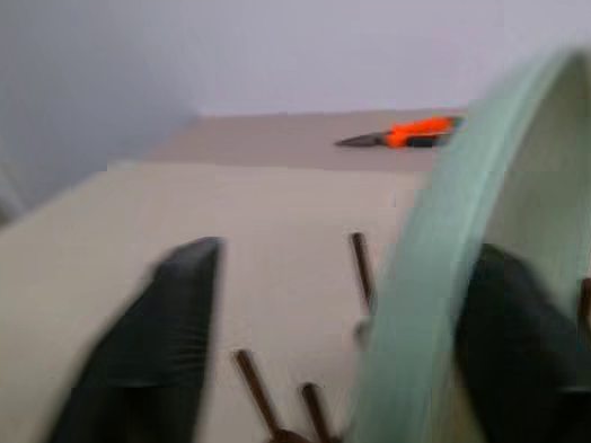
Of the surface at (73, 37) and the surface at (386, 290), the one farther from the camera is the surface at (73, 37).
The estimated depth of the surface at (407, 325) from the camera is 80 mm.
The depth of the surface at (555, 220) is 193 mm.
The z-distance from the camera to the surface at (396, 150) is 532 mm.
